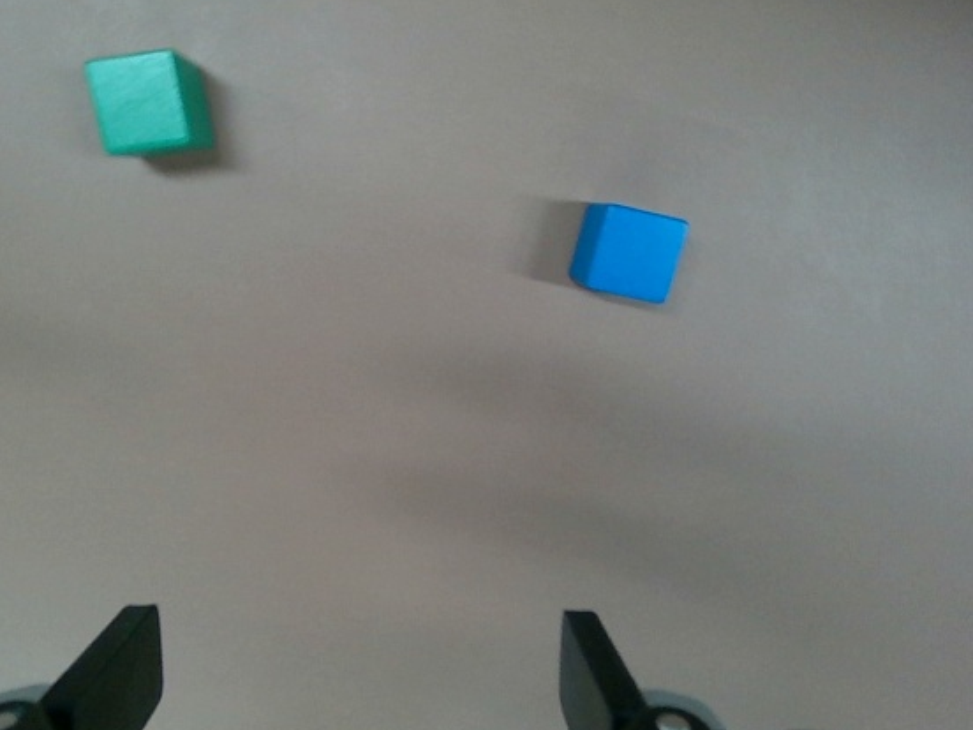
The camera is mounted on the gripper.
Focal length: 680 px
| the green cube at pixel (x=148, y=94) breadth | 6.2 centimetres |
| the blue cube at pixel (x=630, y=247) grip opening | 5.9 centimetres |
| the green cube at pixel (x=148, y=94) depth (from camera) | 36.8 centimetres |
